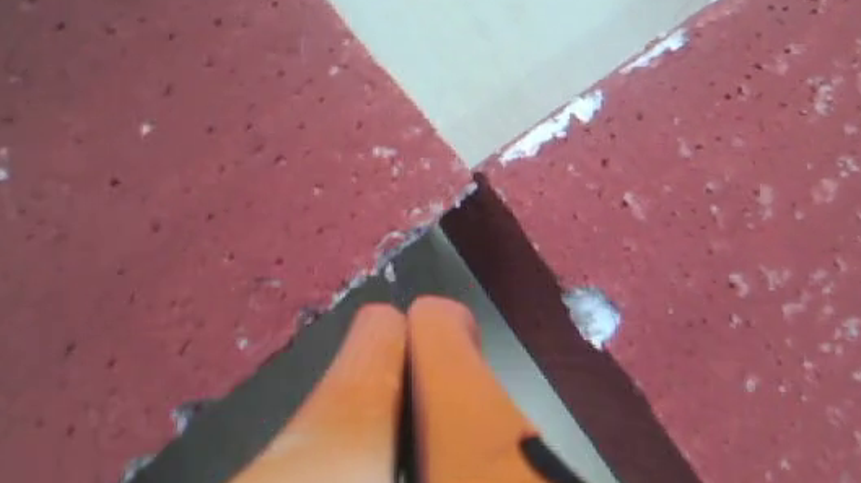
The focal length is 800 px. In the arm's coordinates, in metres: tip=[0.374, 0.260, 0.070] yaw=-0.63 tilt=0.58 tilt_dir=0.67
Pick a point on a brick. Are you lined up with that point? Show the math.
Brick: at (153, 155)
Spot straight below the gripper: (370, 348)
Offset right in the image ≈ -0.043 m
Offset up in the image ≈ 0.037 m
Image right, in the arm's axes = (cos(yaw), sin(yaw)) = (cos(-0.63), sin(-0.63)) = (0.808, -0.589)
Image up, in the arm's axes = (-sin(yaw), cos(yaw)) = (0.589, 0.808)
Move = offset right × image right + offset up × image up = -0.043 × (0.808, -0.589) + 0.037 × (0.589, 0.808) = (-0.013, 0.055) m
Target = tip + move = (0.374, 0.260) + (-0.013, 0.055) = (0.361, 0.315) m
Distance to move = √((-0.013)² + 0.055²) = 0.057 m
Lined up (within 0.02 m)? 0.057 ≥ 0.02, so no
